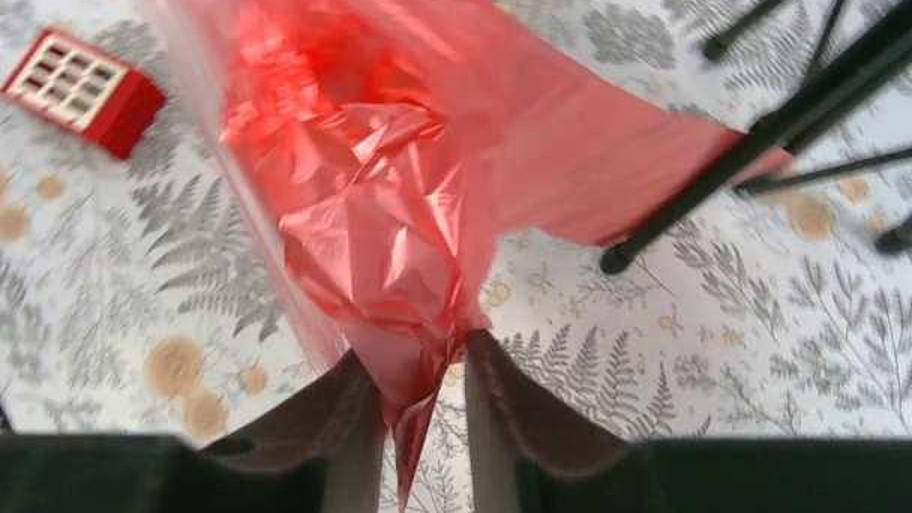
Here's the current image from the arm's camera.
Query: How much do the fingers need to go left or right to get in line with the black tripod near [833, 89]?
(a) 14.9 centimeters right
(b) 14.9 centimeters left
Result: a
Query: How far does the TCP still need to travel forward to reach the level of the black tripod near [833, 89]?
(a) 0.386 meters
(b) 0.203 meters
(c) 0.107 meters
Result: c
